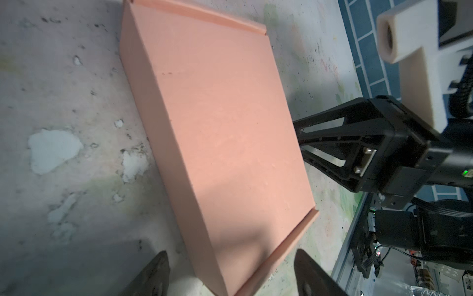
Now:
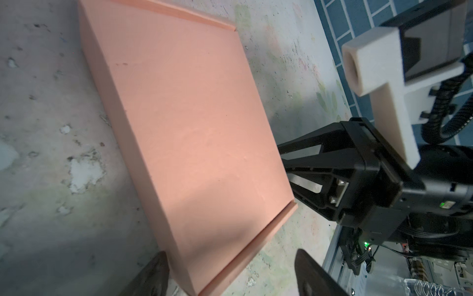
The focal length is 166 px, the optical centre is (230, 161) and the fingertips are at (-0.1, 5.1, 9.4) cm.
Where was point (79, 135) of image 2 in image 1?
[130, 129]
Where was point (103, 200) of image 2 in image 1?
[149, 191]
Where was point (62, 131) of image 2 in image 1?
[117, 125]
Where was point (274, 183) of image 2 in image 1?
[298, 190]
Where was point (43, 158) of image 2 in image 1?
[102, 149]
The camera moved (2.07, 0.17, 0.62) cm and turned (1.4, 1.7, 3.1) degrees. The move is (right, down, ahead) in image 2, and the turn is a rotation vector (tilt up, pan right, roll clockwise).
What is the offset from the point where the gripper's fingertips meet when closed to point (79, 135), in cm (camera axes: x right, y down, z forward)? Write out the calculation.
Same point in image 1: (130, 129)
Lens distortion: small
Without the rotation = (130, 129) rotated by (-1.4, -1.7, -3.1) degrees = (122, 138)
Shift in x = 122 - 79 = 43 px
Pixels from centre = 122 - 230 = -108 px
Depth = (focal length · move right - pixels from centre · move ahead) / shift = (166 · 2.07 - (-108) · 0.62) / 43 = (343.62 - (-66.96)) / 43 = 410.58 / 43 = 9.5 cm
Right of the camera = (x - centre x) · depth / focal length = (79 - 230) · 9.5 / 166 = -8.6 cm
Down from the camera = (y - centre y) · depth / focal length = (135 - 161) · 9.5 / 166 = -1.5 cm
From the fingertips = (right, down, depth) - fingertips = (-8.6, -1.5, 9.5) - (-0.1, 5.1, 9.4) = (-8.5, -6.6, 0.1) cm
Between the fingers? no
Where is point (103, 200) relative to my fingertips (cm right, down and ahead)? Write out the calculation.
Same point in image 1: (149, 191)
Lens distortion: small
Without the rotation = (149, 191) rotated by (-1.4, -1.7, -3.1) degrees = (144, 200)
Shift in x = 144 - 103 = 41 px
Pixels from centre = 144 - 230 = -86 px
Depth = (focal length · move right - pixels from centre · move ahead) / shift = (166 · 2.07 - (-86) · 0.62) / 41 = (343.62 - (-53.32)) / 41 = 396.94 / 41 = 9.7 cm
Right of the camera ≈ -7.4 cm
Down from the camera ≈ 2.1 cm
From the fingertips = (right, down, depth) - fingertips = (-7.4, 2.1, 9.7) - (-0.1, 5.1, 9.4) = (-7.3, -3.0, 0.3) cm
Between the fingers? no
